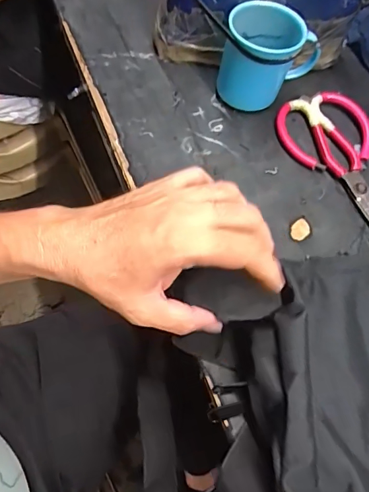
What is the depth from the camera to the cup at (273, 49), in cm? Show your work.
Edges: (259, 0), (259, 111)
Actual size across the view ≈ 11.8 cm
Apparent size = 111 - 0 = 111 px
Focal length ≈ 420 px
Distance from the camera = focal length × actual size / apparent size = 420 × 11.8 / 111 = 44.6 cm
